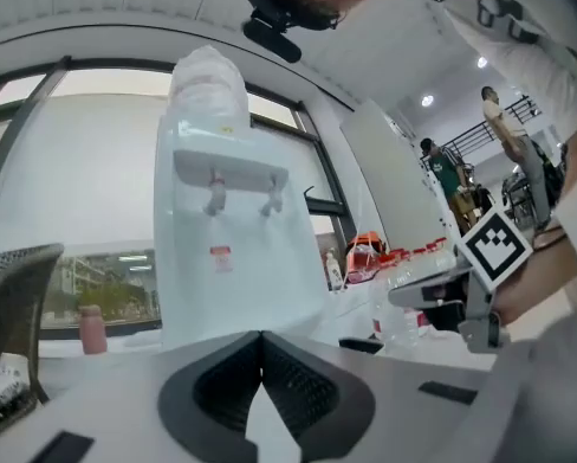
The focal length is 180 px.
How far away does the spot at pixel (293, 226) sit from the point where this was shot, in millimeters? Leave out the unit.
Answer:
369
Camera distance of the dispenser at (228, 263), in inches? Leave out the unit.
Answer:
10.5
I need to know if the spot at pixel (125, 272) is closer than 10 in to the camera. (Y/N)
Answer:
N.
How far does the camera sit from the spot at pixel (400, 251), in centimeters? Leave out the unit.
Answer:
90.6
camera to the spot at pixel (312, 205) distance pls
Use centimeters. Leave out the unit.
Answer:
145.0
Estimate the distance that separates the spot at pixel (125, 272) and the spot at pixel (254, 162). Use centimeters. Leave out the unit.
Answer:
78.4
